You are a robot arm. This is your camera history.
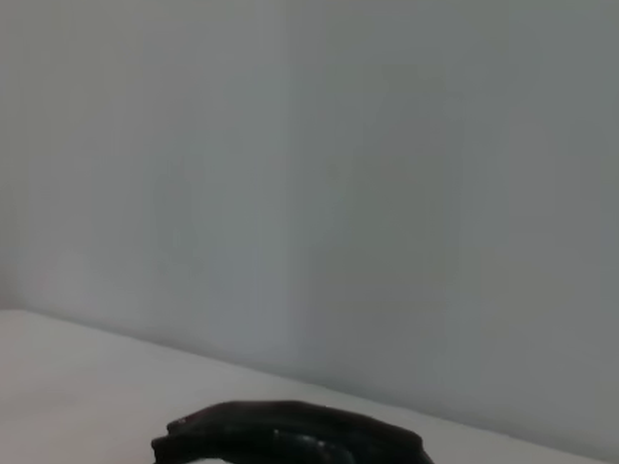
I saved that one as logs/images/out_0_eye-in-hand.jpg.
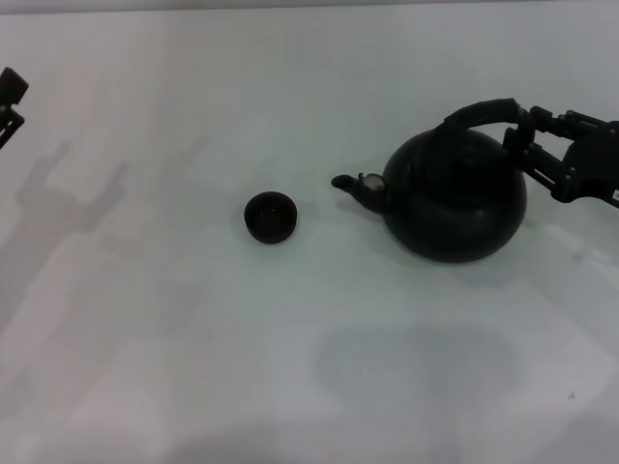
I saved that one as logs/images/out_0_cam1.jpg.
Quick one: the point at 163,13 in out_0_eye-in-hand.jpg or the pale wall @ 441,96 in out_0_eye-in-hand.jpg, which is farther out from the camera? the point at 163,13 in out_0_eye-in-hand.jpg
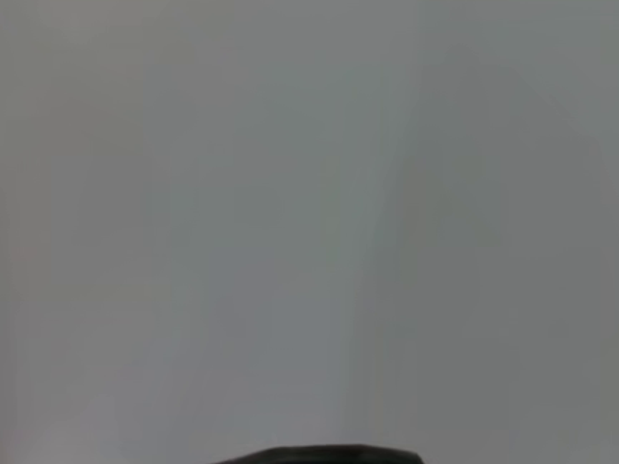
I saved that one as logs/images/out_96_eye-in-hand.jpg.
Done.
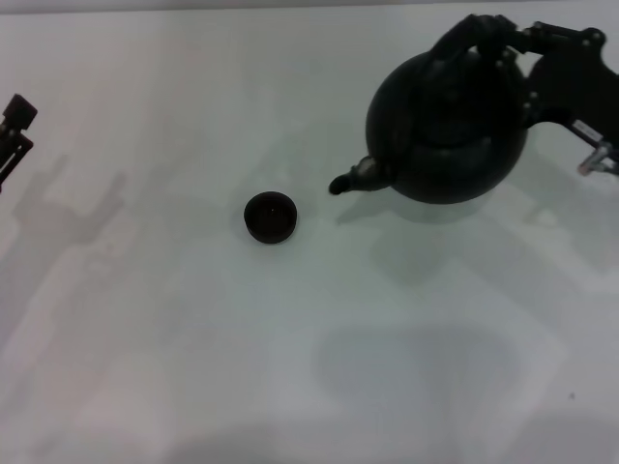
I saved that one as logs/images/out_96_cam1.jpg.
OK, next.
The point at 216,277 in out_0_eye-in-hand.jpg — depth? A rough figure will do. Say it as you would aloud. seventy centimetres
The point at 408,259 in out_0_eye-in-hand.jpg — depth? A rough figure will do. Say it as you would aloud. fifty-seven centimetres
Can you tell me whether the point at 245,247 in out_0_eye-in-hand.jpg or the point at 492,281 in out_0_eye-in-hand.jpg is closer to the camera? the point at 492,281 in out_0_eye-in-hand.jpg
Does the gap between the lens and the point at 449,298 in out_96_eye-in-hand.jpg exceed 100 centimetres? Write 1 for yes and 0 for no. 0
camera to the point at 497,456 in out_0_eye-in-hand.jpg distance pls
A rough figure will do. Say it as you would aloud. fifty centimetres
